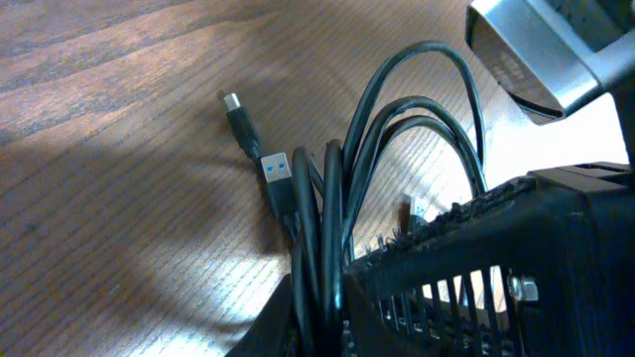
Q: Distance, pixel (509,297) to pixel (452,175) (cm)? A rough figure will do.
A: ~18 centimeters
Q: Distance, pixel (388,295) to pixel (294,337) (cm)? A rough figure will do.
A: ~4 centimeters
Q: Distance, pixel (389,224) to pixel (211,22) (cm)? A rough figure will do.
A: ~16 centimeters
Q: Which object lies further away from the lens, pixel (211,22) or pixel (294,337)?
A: pixel (211,22)
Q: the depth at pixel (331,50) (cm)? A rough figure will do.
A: ~21 centimeters
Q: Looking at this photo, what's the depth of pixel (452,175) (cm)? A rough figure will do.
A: ~25 centimeters
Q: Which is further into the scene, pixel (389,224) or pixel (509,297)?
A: pixel (389,224)
